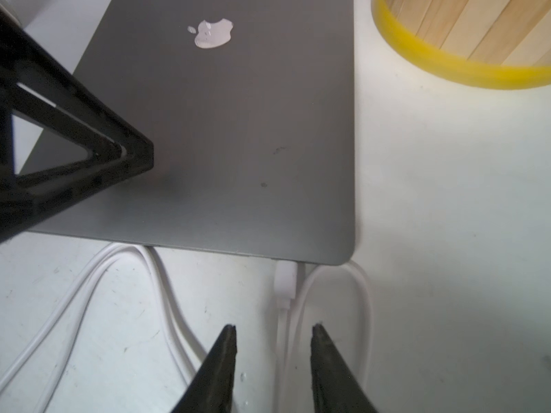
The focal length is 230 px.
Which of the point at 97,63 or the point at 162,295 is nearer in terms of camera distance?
the point at 162,295

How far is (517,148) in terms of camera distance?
0.148 m

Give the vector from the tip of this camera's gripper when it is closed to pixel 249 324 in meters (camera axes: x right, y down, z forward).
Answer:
(-0.011, 0.007, 0.024)

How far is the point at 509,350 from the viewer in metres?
0.112

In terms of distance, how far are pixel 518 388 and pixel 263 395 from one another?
0.375ft

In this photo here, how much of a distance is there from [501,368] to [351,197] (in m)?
0.099

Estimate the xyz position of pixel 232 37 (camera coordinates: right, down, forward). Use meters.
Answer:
(-0.033, -0.121, 0.176)

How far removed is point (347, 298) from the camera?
0.399ft

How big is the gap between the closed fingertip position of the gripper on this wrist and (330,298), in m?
0.041

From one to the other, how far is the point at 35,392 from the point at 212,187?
0.131 meters

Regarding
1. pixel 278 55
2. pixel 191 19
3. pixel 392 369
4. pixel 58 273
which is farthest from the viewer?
pixel 191 19

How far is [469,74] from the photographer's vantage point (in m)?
0.161

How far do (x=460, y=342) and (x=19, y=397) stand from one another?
0.219 meters

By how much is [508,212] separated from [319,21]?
17.2 cm

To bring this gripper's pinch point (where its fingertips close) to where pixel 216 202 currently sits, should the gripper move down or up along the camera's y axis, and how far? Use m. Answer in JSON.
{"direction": "up", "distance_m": 0.052}

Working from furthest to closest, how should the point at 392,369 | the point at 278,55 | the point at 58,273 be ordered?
the point at 278,55 > the point at 58,273 > the point at 392,369

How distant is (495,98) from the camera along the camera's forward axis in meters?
0.161

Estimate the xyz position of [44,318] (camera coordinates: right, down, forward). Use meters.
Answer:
(-0.129, 0.058, 0.126)

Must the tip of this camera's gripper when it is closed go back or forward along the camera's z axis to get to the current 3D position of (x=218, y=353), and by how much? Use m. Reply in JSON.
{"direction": "back", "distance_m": 0.018}

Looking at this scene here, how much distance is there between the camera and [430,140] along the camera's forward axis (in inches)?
5.98

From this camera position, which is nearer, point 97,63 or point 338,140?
point 338,140

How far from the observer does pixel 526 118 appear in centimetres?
15.5

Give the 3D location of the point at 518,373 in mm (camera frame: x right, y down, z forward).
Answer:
(110, 71, 108)

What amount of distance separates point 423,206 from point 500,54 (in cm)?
10.7

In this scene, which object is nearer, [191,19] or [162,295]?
[162,295]

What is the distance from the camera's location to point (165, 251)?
5.28 inches

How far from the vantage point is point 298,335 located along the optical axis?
0.117 meters
